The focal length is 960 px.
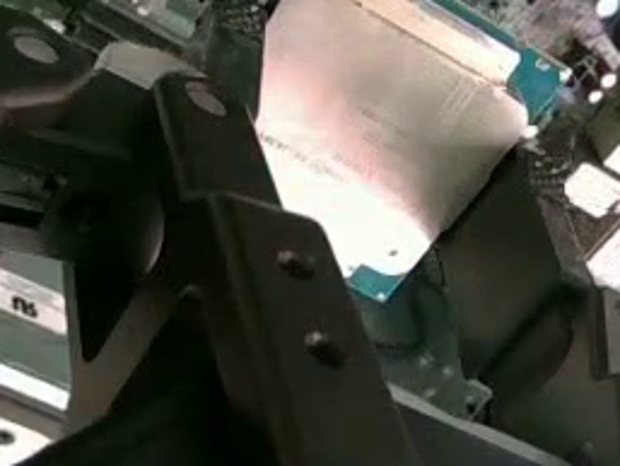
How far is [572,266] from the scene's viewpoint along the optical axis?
129 mm

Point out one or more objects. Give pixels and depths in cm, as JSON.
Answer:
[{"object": "cpu", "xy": [384, 114], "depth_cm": 14.4}]

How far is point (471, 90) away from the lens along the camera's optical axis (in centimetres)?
14.2

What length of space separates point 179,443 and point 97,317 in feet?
0.117

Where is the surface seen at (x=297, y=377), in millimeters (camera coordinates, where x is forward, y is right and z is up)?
(75, -1, -11)

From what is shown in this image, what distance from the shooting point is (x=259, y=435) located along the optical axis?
7.2 centimetres

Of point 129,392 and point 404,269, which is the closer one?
point 129,392

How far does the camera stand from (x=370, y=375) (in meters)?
0.080

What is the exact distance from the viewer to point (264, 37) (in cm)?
13.3

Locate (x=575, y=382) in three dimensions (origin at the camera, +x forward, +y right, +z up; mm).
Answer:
(109, 30, -17)

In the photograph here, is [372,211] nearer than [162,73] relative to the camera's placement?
No

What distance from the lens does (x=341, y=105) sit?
14.3 cm

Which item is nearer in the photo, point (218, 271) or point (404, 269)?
point (218, 271)

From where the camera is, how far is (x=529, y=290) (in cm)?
13.2

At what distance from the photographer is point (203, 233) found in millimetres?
89

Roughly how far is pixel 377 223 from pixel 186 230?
0.068 meters

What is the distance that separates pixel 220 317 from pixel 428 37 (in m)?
0.071

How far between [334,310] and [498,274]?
2.40 inches
